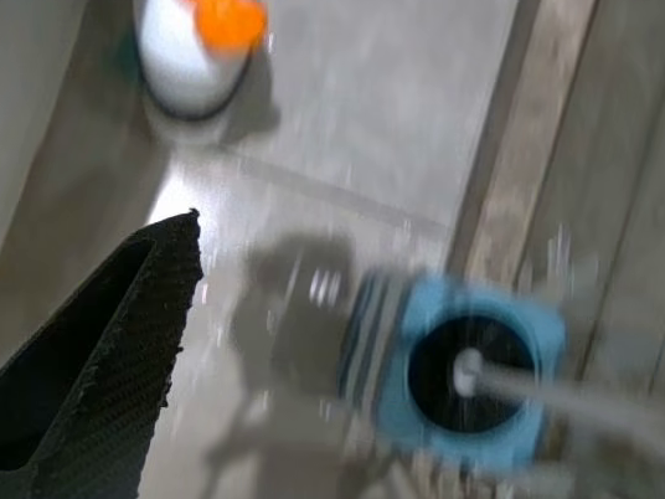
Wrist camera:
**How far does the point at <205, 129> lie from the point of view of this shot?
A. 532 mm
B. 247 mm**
A.

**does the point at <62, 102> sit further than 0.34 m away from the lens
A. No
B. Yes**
B.

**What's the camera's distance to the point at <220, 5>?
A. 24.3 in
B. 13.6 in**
B.

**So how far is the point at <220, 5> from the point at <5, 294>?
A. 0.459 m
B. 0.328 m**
B.

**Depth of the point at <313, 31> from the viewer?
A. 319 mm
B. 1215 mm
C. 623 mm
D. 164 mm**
C.

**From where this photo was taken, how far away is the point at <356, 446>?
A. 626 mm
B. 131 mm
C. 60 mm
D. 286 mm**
A.

